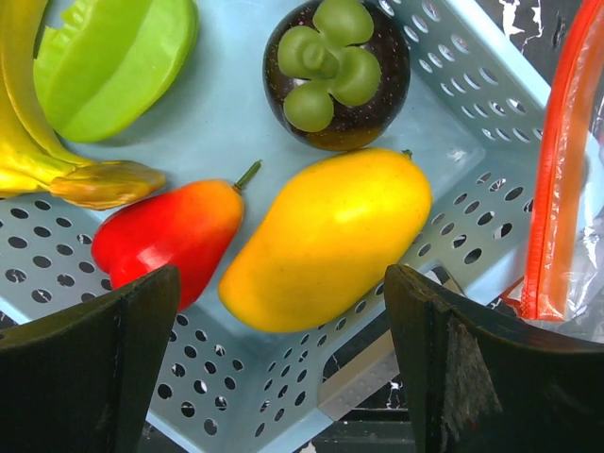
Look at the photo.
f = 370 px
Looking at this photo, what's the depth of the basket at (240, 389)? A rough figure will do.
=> 22 cm
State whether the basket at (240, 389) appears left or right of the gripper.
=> Left
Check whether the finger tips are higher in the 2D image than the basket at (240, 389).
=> Yes
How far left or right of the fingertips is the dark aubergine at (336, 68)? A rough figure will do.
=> Right: 2 cm
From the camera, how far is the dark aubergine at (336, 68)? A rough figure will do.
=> 13 cm
